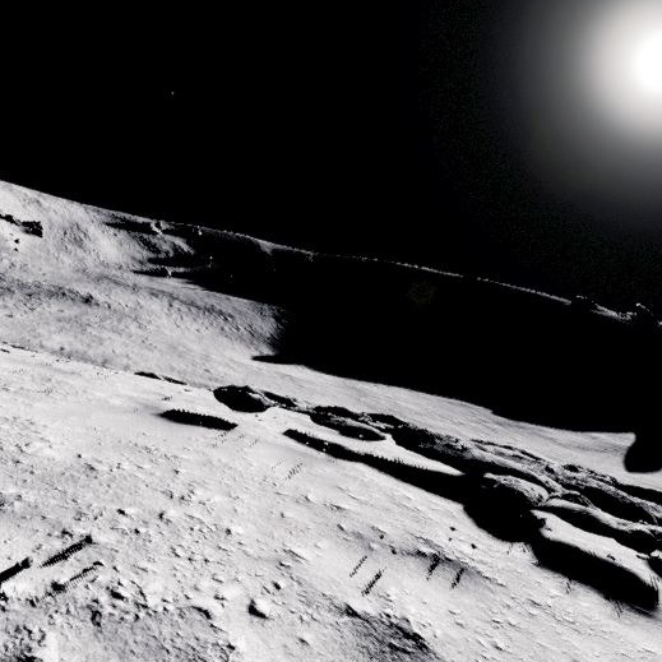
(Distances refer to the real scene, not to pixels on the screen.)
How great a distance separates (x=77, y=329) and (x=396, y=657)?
5313 cm

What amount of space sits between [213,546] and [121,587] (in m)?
0.51

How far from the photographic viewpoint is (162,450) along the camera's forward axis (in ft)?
10.8

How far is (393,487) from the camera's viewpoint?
4.04 meters

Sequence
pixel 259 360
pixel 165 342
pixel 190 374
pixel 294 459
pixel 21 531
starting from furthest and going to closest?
pixel 259 360
pixel 165 342
pixel 190 374
pixel 294 459
pixel 21 531

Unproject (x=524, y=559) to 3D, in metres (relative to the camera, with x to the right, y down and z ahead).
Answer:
(1.48, 1.75, 2.91)

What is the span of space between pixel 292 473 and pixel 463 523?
157 centimetres

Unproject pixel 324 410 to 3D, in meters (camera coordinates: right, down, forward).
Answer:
(-0.12, 1.89, 9.40)

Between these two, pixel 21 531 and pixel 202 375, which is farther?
pixel 202 375

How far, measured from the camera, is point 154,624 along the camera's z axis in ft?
4.49

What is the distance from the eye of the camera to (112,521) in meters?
1.97

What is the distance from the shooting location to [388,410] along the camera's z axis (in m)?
42.6

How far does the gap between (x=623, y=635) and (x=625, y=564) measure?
185 cm

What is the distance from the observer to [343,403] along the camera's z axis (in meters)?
40.9

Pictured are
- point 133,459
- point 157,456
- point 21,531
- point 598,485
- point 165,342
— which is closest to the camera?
point 21,531

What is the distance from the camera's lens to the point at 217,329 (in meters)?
70.9

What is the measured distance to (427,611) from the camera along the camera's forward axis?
1836mm

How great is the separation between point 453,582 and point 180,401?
15.2 ft

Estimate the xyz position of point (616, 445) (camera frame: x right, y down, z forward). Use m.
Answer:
(33.78, 13.76, 45.24)

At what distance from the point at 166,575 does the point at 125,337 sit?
52.6 meters

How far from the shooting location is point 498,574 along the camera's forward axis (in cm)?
249

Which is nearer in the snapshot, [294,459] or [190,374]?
[294,459]
